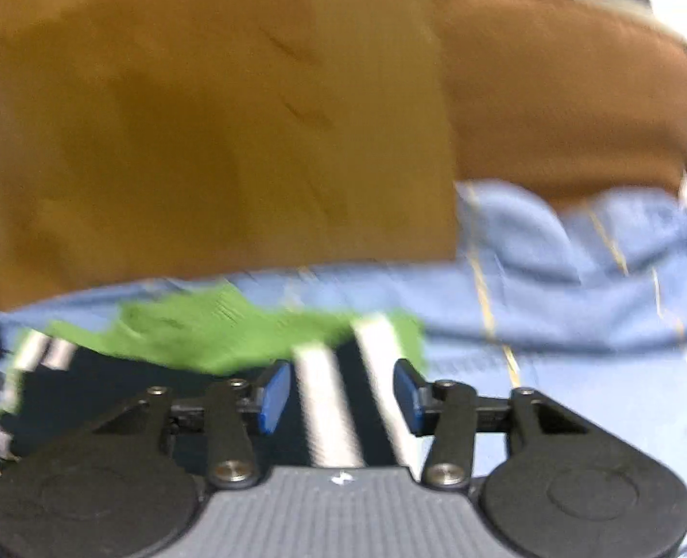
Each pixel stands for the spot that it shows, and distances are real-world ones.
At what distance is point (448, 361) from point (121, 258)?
1.048 feet

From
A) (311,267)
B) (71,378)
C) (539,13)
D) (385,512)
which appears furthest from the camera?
(311,267)

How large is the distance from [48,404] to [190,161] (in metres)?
0.23

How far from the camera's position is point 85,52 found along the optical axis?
0.20 m

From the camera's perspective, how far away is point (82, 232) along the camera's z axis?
303 millimetres

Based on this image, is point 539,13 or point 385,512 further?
point 539,13

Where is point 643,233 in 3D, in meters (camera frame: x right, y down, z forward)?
(0.264, -0.041, 0.237)

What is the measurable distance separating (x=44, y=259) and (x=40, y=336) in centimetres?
12.4

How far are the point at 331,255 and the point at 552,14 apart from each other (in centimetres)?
27.4

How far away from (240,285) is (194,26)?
225mm

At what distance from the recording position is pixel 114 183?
27.5 centimetres

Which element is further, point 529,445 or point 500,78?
point 500,78

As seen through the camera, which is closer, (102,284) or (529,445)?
(529,445)

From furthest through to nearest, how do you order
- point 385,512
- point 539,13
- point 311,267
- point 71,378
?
point 311,267, point 71,378, point 539,13, point 385,512

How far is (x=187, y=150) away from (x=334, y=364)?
0.20 meters

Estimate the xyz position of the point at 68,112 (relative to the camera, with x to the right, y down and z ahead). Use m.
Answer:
(-0.245, -0.151, 0.228)

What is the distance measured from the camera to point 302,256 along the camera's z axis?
1.021ft

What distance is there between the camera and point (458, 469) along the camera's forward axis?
58 mm

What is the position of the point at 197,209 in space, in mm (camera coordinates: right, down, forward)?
(-126, -60, 291)

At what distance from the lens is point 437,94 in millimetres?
230

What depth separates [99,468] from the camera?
0.05 meters

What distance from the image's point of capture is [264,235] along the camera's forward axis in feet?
0.99

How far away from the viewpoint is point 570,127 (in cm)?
23.3
